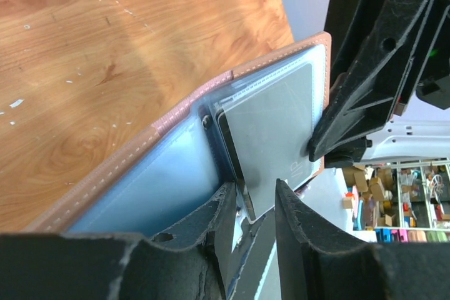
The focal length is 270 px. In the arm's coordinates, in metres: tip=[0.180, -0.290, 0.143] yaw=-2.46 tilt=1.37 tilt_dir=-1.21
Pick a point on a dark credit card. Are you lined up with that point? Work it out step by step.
Dark credit card: pixel (269, 137)
Spot straight below the gripper: (113, 199)
Offset right in the image ≈ -0.013 m (measured parallel to the ground, though from here the point appears right of the landing spot)
Offset up in the image ≈ 0.020 m
Image right, in the arm's axes = (cos(yaw), sin(yaw)) = (cos(-2.46), sin(-2.46)) = (-0.777, -0.630)
Image up, in the arm's axes = (-sin(yaw), cos(yaw)) = (0.630, -0.777)
Move = offset right × image right + offset up × image up = -0.013 × (-0.777, -0.630) + 0.020 × (0.630, -0.777) = (0.023, -0.007) m
Target = tip + move = (0.180, -0.290) + (0.023, -0.007) = (0.203, -0.297) m
Distance to move = √(0.023² + (-0.007)²) = 0.024 m
Lined up (within 0.02 m)? 0.024 ≥ 0.02, so no
